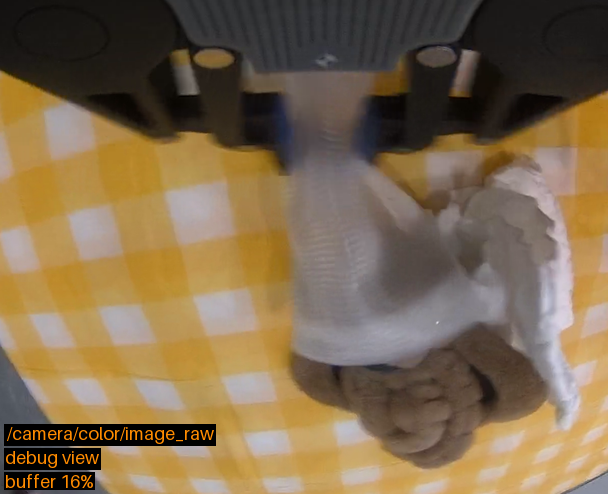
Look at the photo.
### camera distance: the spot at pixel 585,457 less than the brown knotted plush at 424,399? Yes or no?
no

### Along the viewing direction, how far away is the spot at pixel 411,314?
Maybe 0.119 meters.

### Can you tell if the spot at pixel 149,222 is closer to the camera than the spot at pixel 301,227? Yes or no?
no

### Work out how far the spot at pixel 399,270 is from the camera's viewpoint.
About 0.120 meters from the camera.

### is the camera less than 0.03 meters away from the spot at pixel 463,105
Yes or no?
no

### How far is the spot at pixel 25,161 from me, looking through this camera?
It's 0.150 meters away.

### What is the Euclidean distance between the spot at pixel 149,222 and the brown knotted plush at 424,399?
That's roughly 0.148 meters.

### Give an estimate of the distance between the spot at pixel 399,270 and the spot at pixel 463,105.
Just about 0.060 meters.

